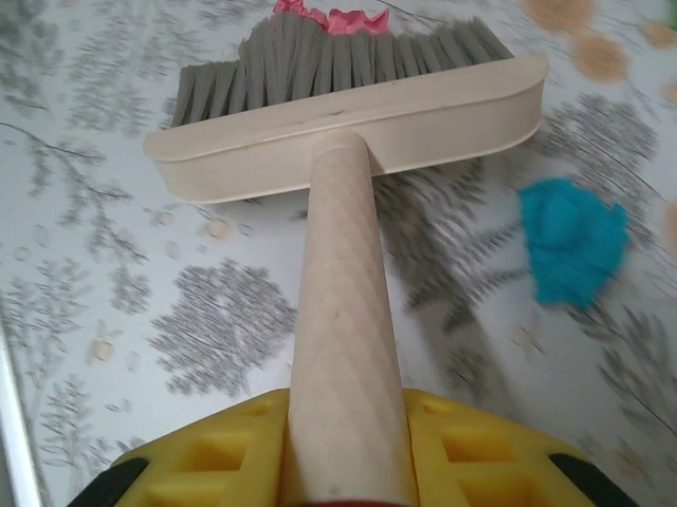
[INFO] line length point (150, 468) to point (208, 143) (cm): 11.6
[INFO] point (150, 468) depth (cm): 6.6
[INFO] point (57, 410) depth from viewpoint (cm): 17.0
[INFO] extra camera distance point (389, 92) compared to point (444, 475) (cm): 8.5
[INFO] point (309, 248) z-depth (cm): 11.0
